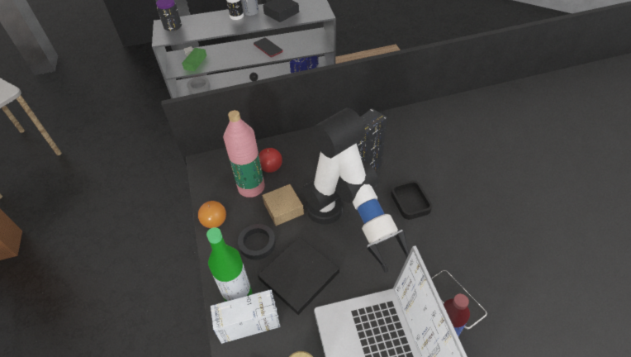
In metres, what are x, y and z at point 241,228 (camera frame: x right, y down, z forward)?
(-0.224, 0.151, 1.288)

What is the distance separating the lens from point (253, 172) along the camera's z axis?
128.5cm

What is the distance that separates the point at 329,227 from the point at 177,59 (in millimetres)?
1170

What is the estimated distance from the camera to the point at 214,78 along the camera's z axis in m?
2.102

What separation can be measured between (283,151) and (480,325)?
809 millimetres

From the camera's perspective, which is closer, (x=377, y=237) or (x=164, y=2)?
(x=377, y=237)

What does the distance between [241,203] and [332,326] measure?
0.486m

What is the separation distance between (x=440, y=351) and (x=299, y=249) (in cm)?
45.8

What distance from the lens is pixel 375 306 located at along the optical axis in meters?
1.102

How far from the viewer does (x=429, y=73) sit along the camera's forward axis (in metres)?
1.539

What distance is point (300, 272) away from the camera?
1.156m

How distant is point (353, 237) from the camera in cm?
125.2

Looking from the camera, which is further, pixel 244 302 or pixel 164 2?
pixel 164 2

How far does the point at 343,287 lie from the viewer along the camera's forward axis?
1.153 meters

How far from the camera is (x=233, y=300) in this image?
40.92 inches

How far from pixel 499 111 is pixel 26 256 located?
221.5cm

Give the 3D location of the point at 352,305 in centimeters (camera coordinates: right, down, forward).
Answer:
(9.4, 32.7, 110.6)

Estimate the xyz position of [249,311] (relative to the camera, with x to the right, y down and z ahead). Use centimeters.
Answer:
(-15.9, 31.7, 102.0)

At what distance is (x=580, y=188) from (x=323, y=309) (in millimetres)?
888

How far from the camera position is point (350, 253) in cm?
121.9
